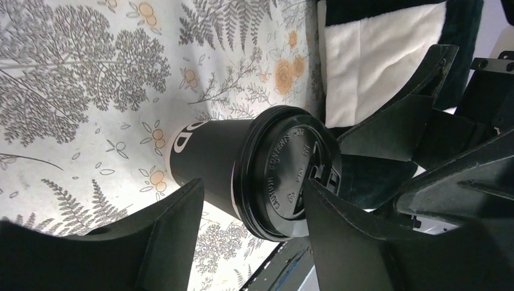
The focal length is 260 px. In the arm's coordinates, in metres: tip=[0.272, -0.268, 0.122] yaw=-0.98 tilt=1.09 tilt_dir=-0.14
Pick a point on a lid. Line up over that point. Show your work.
Lid: pixel (290, 150)
Where the gripper would land: (254, 181)
Gap right in the image ≈ 0.021 m
Gap up in the image ≈ 0.016 m
Image right, in the arm's axes = (cos(yaw), sin(yaw)) = (cos(-0.98), sin(-0.98)) = (0.557, -0.830)
Image up, in the arm's axes = (-sin(yaw), cos(yaw)) = (0.830, 0.557)
Move = gap right × image right + gap up × image up = 0.021 × (0.557, -0.830) + 0.016 × (0.830, 0.557) = (0.025, -0.009) m
New position = tip + move = (0.272, -0.268) + (0.025, -0.009) = (0.297, -0.277) m
Length of the move = √(0.025² + (-0.009)²) = 0.027 m
Lined up to begin with (within 0.02 m)? 0.027 ≥ 0.02, so no
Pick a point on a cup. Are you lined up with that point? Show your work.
Cup: pixel (256, 157)
Where the gripper would land: (254, 181)
Gap right in the image ≈ 0.001 m
Gap up in the image ≈ 0.014 m
Image right, in the arm's axes = (cos(yaw), sin(yaw)) = (cos(-0.98), sin(-0.98)) = (0.557, -0.830)
Image up, in the arm's axes = (-sin(yaw), cos(yaw)) = (0.830, 0.557)
Move = gap right × image right + gap up × image up = 0.001 × (0.557, -0.830) + 0.014 × (0.830, 0.557) = (0.012, 0.007) m
New position = tip + move = (0.272, -0.268) + (0.012, 0.007) = (0.284, -0.261) m
Length of the move = √(0.012² + 0.007²) = 0.014 m
Lined up (within 0.02 m)? 0.014 < 0.02, so yes
